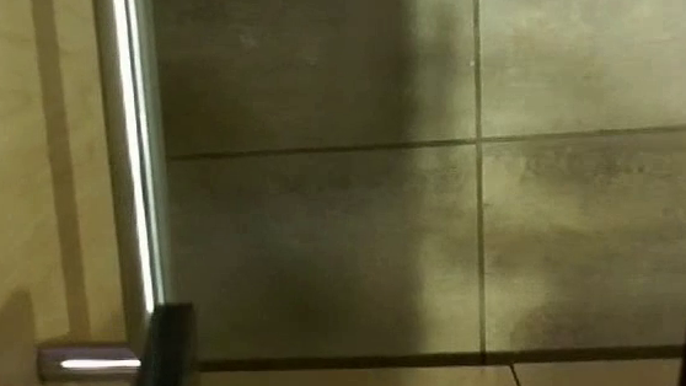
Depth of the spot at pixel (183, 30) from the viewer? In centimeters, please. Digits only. 94
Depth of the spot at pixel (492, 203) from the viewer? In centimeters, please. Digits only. 97
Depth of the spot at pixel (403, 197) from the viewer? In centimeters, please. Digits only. 97
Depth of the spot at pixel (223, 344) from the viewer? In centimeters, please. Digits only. 101
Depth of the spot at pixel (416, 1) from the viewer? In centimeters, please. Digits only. 93
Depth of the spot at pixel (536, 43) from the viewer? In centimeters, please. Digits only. 94
